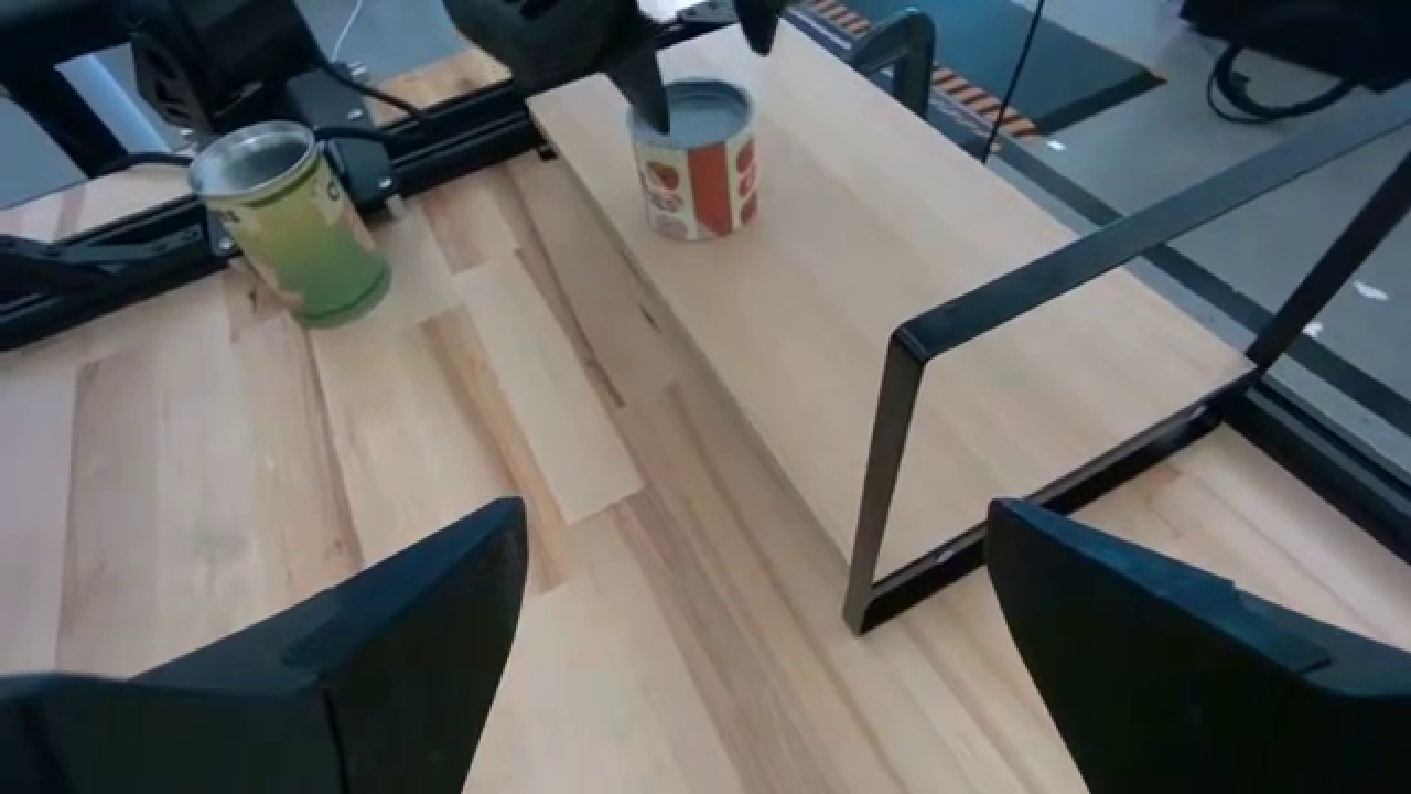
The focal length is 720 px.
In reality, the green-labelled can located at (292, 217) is 2.5 inches wide.
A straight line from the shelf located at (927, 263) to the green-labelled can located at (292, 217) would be 13.2 inches long.
